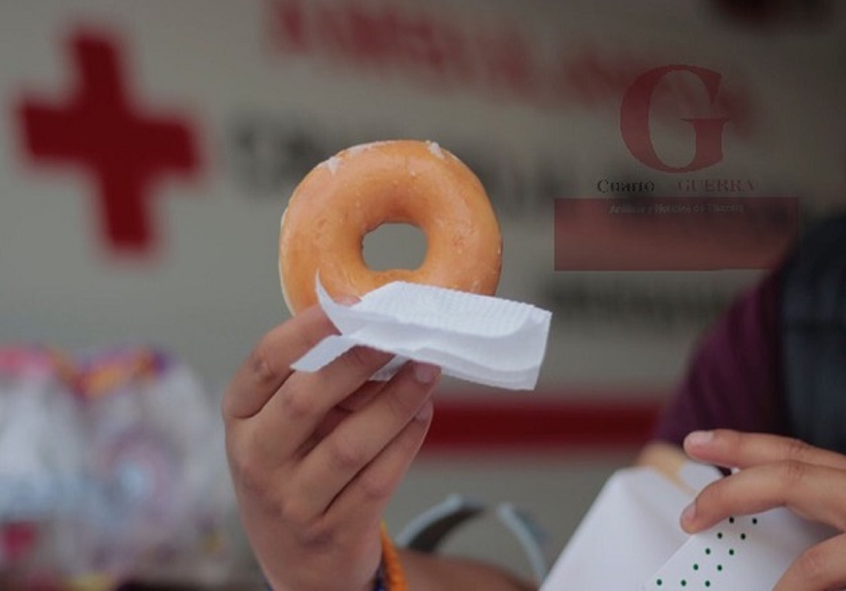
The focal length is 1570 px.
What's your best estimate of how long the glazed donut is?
3.5 inches
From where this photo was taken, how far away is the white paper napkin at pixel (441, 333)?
22.9 inches
